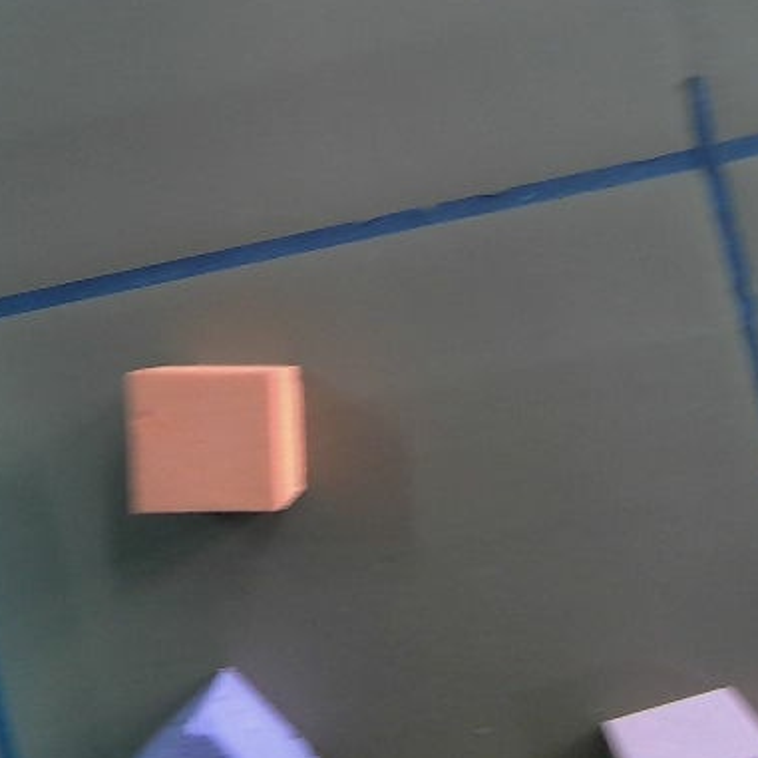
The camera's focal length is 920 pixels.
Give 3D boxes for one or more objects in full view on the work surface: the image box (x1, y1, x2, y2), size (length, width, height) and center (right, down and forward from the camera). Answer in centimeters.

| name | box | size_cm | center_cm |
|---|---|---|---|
| orange cube | [125, 366, 306, 513] | [6.8, 5.9, 6.8] | [-6.8, 2.4, 41.5] |

